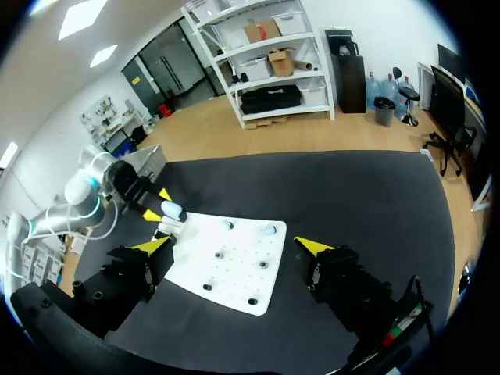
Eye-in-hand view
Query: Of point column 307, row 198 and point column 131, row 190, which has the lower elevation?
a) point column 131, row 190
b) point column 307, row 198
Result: b
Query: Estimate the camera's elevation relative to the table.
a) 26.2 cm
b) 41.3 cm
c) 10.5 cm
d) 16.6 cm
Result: a
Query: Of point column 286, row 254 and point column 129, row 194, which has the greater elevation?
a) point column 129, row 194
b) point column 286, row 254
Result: a
